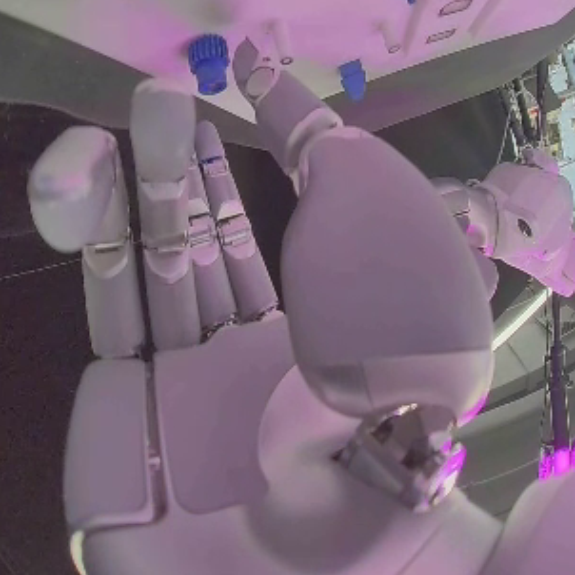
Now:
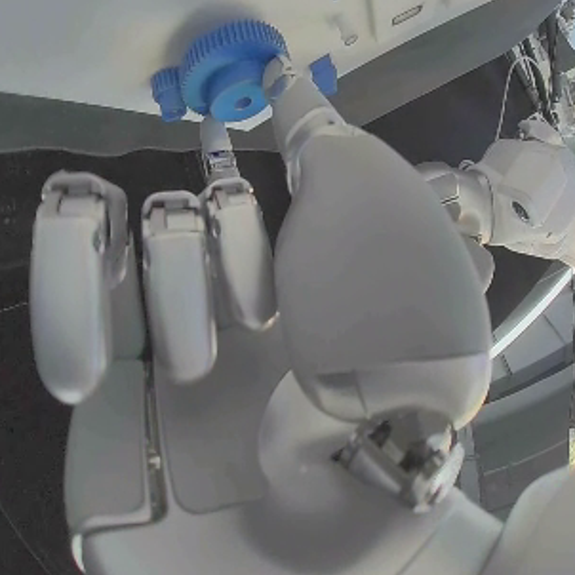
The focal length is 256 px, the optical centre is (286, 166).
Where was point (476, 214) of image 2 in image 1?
[482, 227]
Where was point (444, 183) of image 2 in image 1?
[456, 198]
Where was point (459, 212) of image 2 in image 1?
[468, 224]
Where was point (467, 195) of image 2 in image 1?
[475, 209]
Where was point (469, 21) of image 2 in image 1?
[481, 53]
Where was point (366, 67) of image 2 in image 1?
[383, 79]
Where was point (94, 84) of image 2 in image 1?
[123, 35]
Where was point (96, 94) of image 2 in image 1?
[121, 48]
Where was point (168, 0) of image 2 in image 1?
out of view
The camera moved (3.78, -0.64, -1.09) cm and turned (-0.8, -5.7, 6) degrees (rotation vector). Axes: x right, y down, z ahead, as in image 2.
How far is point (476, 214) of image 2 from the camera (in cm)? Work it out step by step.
Same point in image 1: (482, 227)
Lens distortion: too large to triangulate
Depth ≈ 18.9 cm
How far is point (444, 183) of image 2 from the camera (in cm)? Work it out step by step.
Same point in image 1: (456, 198)
Lens distortion: too large to triangulate
Depth ≈ 18.8 cm
